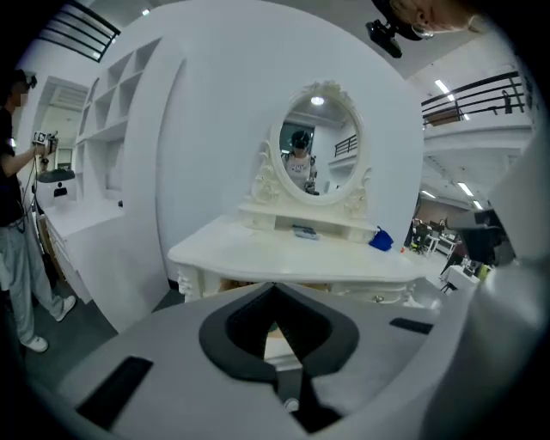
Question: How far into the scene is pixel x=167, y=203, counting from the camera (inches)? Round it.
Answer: 28 in

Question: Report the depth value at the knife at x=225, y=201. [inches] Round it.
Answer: Not in frame

